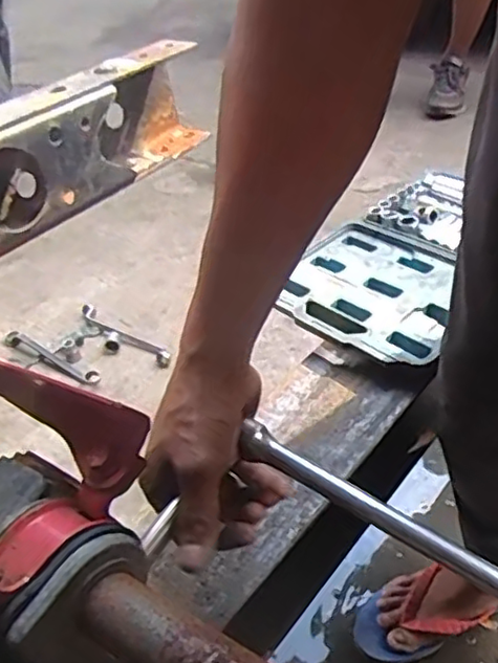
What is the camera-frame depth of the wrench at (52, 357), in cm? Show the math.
Edge pixels: (6, 335), (99, 381)
Physical size across the view ≈ 19.7 cm
Size in pixels = sqrt((99 - 6)^2 + (381 - 335)^2) = 104 px
Focal length ≈ 660 px
Depth = focal length * physical size / size in pixels = 660 * 19.7 / 104 = 125.0 cm
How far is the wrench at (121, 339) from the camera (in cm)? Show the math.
Edge pixels: (81, 316), (168, 367)
Physical size across the view ≈ 19.6 cm
Size in pixels = sqrt((168 - 81)^2 + (367 - 316)^2) = 101 px
Depth = focal length * physical size / size in pixels = 660 * 19.6 / 101 = 128.1 cm
